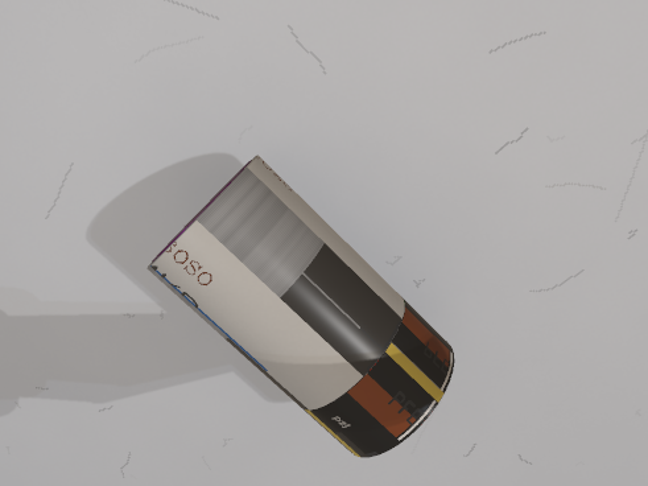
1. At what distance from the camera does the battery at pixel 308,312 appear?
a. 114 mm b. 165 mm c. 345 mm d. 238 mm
a. 114 mm
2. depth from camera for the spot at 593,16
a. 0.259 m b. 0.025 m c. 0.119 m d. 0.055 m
c. 0.119 m
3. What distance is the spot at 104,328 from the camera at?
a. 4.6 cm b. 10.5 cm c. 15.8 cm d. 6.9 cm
c. 15.8 cm
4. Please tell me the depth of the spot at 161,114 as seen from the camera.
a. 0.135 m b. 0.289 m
a. 0.135 m
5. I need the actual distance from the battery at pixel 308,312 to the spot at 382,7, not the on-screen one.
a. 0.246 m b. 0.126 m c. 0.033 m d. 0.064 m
d. 0.064 m
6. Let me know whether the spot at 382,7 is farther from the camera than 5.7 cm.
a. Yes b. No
a. Yes
